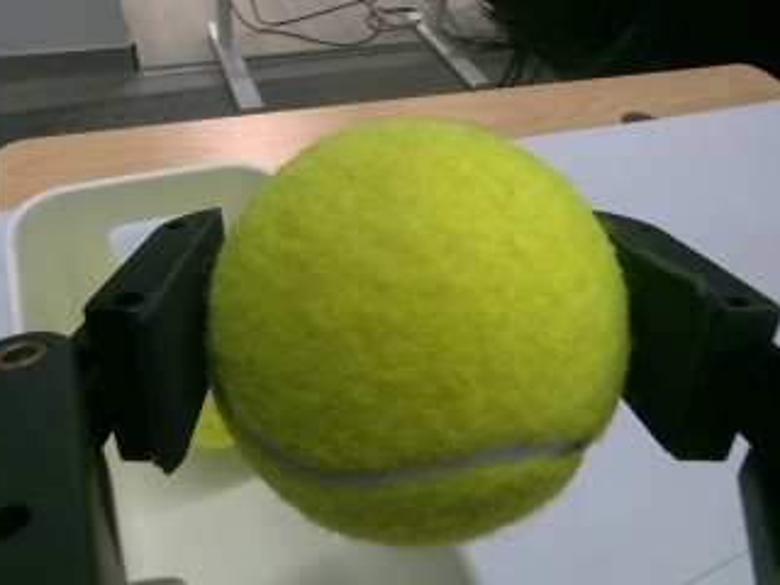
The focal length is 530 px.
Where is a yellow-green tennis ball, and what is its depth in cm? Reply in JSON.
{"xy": [420, 293], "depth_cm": 7.0}
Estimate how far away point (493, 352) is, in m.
0.070
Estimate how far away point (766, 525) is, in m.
0.069
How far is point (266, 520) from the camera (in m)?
0.223
